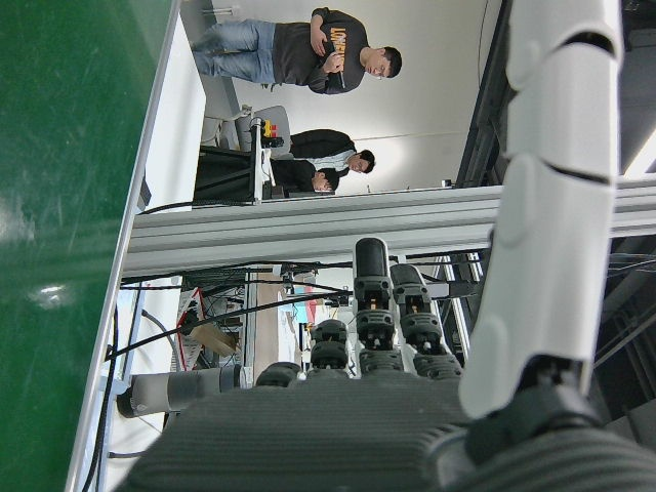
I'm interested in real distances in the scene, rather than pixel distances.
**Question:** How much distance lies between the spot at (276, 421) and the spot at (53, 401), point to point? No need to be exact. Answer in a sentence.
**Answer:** The distance separating the spot at (276, 421) and the spot at (53, 401) is roughly 193 millimetres.

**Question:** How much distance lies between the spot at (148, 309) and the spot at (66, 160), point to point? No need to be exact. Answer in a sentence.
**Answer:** The distance separating the spot at (148, 309) and the spot at (66, 160) is roughly 750 millimetres.

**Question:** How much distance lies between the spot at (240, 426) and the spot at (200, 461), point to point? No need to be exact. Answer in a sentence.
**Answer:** The distance separating the spot at (240, 426) and the spot at (200, 461) is roughly 9 millimetres.

